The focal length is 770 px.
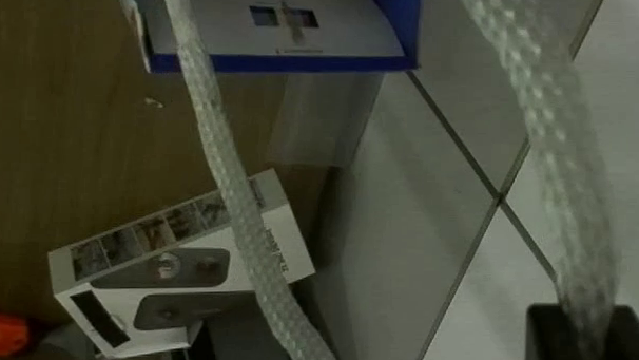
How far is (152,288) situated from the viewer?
81.4 centimetres

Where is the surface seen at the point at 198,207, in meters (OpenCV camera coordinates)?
(-0.120, 0.029, 0.818)

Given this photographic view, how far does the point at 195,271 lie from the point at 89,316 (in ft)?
0.362

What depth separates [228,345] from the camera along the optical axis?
2.787 feet

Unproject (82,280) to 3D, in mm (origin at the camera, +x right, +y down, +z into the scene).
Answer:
(-224, 98, 784)

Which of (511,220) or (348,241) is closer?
(511,220)

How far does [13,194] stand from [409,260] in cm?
36.5

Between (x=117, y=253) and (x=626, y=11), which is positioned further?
(x=117, y=253)

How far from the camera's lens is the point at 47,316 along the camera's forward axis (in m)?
0.868

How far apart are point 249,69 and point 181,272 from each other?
398 millimetres

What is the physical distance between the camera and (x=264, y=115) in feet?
2.560

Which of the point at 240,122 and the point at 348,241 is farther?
the point at 348,241

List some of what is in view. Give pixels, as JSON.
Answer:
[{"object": "white rope", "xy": [548, 100]}]

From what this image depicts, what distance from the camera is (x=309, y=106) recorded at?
31.04 inches

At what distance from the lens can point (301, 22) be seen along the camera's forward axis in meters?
0.487

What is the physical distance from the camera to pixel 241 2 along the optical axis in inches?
18.93

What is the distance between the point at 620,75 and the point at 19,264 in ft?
1.985

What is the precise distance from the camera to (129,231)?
0.813m
